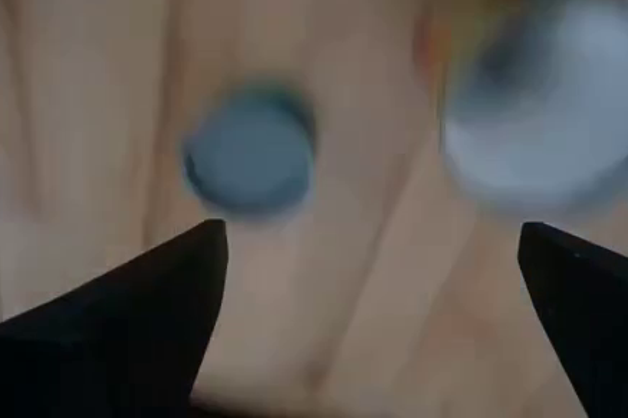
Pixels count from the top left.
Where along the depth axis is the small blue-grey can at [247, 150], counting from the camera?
roughly 21.7 centimetres
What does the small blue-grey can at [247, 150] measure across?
roughly 6.1 centimetres
